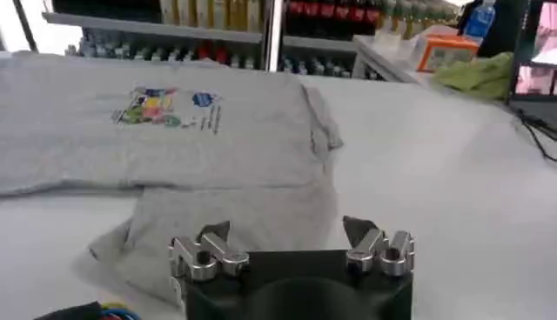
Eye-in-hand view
[request] Looking at this photo, would you say the point at (274, 248) is nearer to the camera than the point at (249, 191)?
[reply] yes
[request] Looking at this photo, what's the depth of the point at (310, 226)? Give it in inches.
[reply] 11.1in
[request] Depth reading at the point at (234, 146)? Give it in inches.
[reply] 15.0in
[request] Which of the two, the point at (135, 219) or the point at (527, 207), is further from the camera?
[reply] the point at (527, 207)
